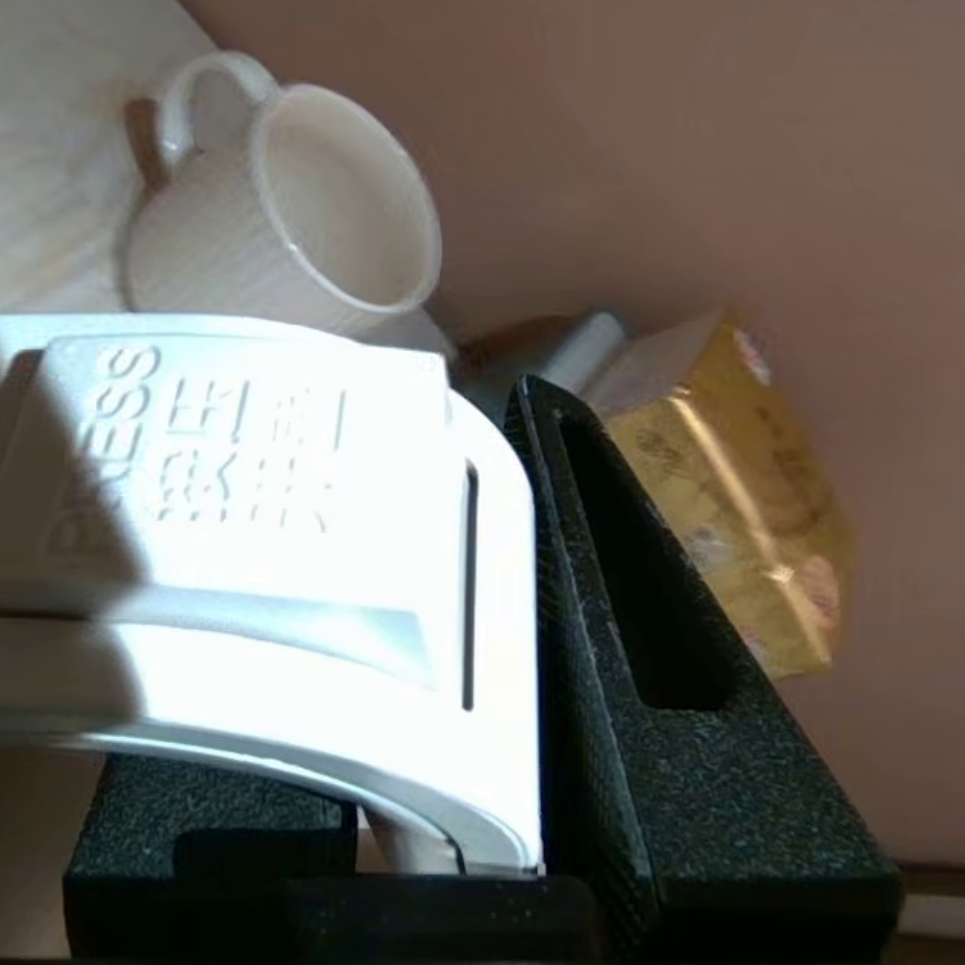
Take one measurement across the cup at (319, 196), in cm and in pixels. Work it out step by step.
Physical span ≈ 10.5 cm
Opposite edges: (169, 179), (433, 210)
Span in the image = sqrt((433 - 169)^2 + (210 - 179)^2) = 266 px
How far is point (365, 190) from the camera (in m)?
0.40
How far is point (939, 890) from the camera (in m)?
0.73
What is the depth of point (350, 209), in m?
0.41
